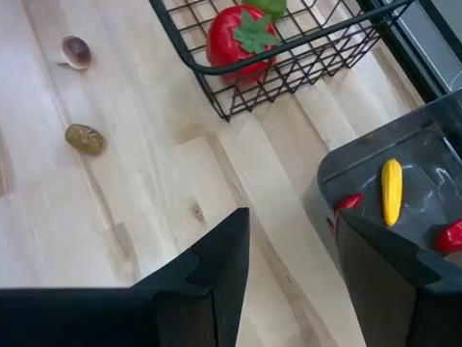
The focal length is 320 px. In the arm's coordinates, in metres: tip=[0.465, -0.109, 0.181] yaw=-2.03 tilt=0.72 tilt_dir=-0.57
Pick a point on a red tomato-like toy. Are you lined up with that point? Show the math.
Red tomato-like toy: pixel (241, 32)
Spot straight below the gripper: (263, 262)
Error right in the image ≈ -0.027 m
Error up in the image ≈ 0.185 m
Image right, in the arm's axes = (cos(yaw), sin(yaw)) = (cos(-2.03), sin(-2.03)) = (-0.443, -0.896)
Image up, in the arm's axes = (-sin(yaw), cos(yaw)) = (0.896, -0.443)
Move = error right * image right + error up * image up = -0.027 * (-0.443, -0.896) + 0.185 * (0.896, -0.443) = (0.178, -0.058) m
Goal = tip + move = (0.465, -0.109) + (0.178, -0.058) = (0.643, -0.167) m
Distance to move = sqrt(0.178^2 + (-0.058)^2) = 0.187 m
Lined up (within 0.02 m)? 0.187 >= 0.02, so no
